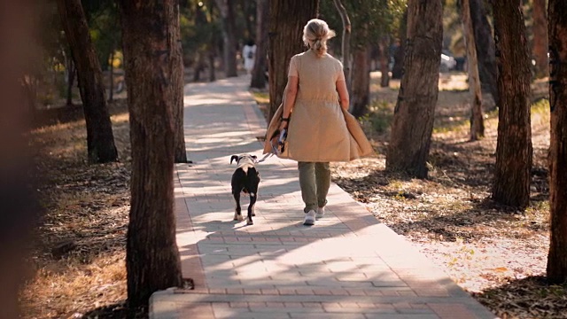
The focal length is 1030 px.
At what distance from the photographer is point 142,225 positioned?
6.75 m

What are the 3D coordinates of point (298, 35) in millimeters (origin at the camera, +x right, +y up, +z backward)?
(213, 1814, -14945)

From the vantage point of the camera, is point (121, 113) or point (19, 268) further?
point (121, 113)

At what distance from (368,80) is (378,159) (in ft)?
34.1

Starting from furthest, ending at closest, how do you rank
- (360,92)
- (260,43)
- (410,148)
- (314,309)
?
(260,43) → (360,92) → (410,148) → (314,309)

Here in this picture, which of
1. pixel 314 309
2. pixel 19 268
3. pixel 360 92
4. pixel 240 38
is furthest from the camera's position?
pixel 240 38

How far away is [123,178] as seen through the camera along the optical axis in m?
13.5

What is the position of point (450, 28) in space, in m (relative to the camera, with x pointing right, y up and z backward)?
(9.22, 7.21, -56.59)

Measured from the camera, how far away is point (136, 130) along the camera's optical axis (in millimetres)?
6691

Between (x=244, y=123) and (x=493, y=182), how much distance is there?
10.0m

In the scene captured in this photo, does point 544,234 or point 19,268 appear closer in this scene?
point 19,268

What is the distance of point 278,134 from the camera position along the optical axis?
30.5 ft

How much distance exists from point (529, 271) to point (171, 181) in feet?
10.4

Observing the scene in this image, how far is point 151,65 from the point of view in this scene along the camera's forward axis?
21.8ft

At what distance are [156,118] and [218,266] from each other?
1.38 metres

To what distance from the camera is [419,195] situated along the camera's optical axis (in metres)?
12.4

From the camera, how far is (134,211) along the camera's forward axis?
22.2 feet

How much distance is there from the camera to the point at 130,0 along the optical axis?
21.5 ft

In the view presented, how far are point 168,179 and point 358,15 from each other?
17074 mm

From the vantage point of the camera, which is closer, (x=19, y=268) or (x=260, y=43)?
(x=19, y=268)

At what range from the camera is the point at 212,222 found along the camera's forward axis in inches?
364

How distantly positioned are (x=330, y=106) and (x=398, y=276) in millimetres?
2221

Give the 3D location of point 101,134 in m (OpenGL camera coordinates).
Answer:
(-2.70, 0.37, -15.19)
